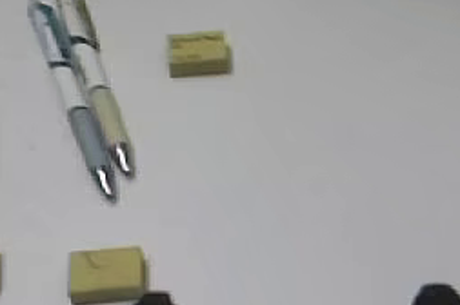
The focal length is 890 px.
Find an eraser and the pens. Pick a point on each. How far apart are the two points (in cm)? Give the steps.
Eraser: pixel (106, 276), depth ≈ 37.6 cm
Pens: pixel (75, 95), depth ≈ 44.0 cm
Difference across the image ≈ 8.7 cm
Depth difference = 44.0 - 37.6 = 6.4 cm
Distance = sqrt(difference across the image^2 + depth difference^2) = sqrt(8.7^2 + 6.4^2) = 10.8 cm
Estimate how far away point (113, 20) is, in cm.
48.0
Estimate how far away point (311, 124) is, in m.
0.440
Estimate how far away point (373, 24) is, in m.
0.480
